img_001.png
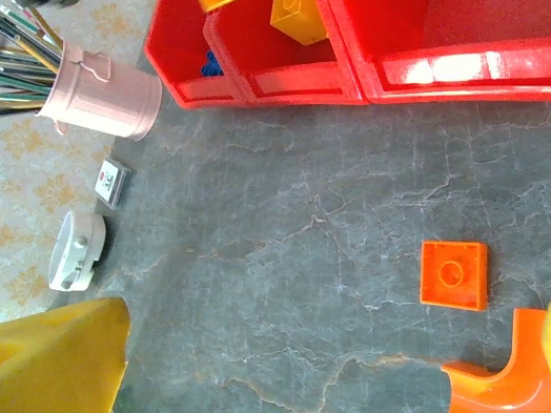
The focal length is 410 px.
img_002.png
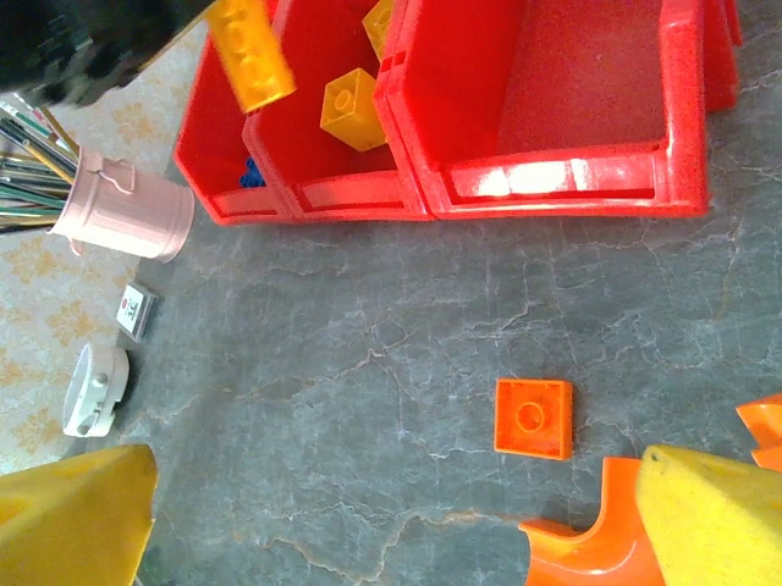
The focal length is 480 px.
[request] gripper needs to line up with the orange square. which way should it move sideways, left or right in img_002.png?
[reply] right
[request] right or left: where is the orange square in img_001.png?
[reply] right
